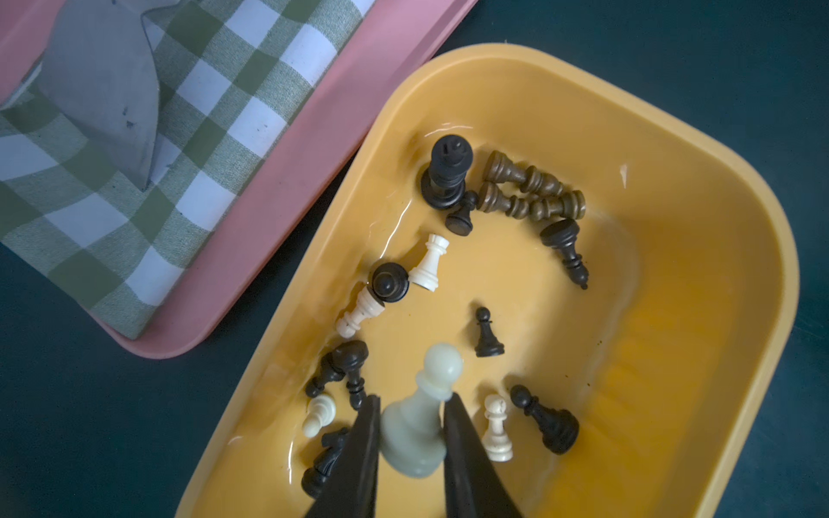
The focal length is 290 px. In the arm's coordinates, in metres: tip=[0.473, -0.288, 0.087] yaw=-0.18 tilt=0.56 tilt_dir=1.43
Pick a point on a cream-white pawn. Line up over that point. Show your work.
Cream-white pawn: pixel (417, 430)
Going straight down, the gripper lands at: (411, 416)
Gap right in the image ~ 0.002 m
Gap up in the image ~ 0.000 m
Image right, in the arm's axes = (cos(yaw), sin(yaw)) = (cos(-0.18), sin(-0.18)) = (0.984, -0.179)
Image up, in the arm's axes = (-sin(yaw), cos(yaw)) = (0.179, 0.984)
Move = gap right * image right + gap up * image up = 0.002 * (0.984, -0.179) + 0.000 * (0.179, 0.984) = (0.002, 0.000) m
New position = tip + move = (0.473, -0.288) + (0.002, 0.000) = (0.475, -0.288) m
Length of the move = sqrt(0.002**2 + 0.000**2) = 0.002 m
Lined up before moving (within 0.02 m)? 0.002 < 0.02, so yes
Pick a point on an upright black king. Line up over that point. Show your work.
Upright black king: pixel (449, 169)
Going straight down, the gripper lands at: (411, 416)
Gap right in the image ~ 0.015 m
Gap up in the image ~ 0.084 m
Image right, in the arm's axes = (cos(yaw), sin(yaw)) = (cos(-0.18), sin(-0.18)) = (0.984, -0.179)
Image up, in the arm's axes = (-sin(yaw), cos(yaw)) = (0.179, 0.984)
Move = gap right * image right + gap up * image up = 0.015 * (0.984, -0.179) + 0.084 * (0.179, 0.984) = (0.030, 0.080) m
New position = tip + move = (0.473, -0.288) + (0.030, 0.080) = (0.503, -0.208) m
Length of the move = sqrt(0.030**2 + 0.080**2) = 0.085 m
Lined up before moving (within 0.02 m)? 0.085 >= 0.02, so no
